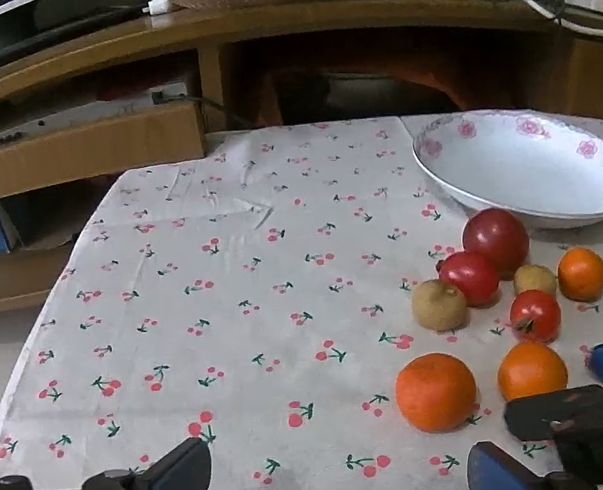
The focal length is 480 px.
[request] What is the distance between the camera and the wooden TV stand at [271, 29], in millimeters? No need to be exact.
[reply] 438
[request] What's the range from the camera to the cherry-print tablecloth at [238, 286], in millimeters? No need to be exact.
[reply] 298
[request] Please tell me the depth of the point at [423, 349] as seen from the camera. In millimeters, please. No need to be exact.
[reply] 241
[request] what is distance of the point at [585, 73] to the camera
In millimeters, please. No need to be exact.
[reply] 477
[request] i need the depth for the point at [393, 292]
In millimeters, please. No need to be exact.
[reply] 281
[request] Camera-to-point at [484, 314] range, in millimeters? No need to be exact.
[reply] 257
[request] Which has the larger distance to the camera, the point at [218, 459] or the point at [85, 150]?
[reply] point at [85, 150]
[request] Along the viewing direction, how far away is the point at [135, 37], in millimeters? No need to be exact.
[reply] 406
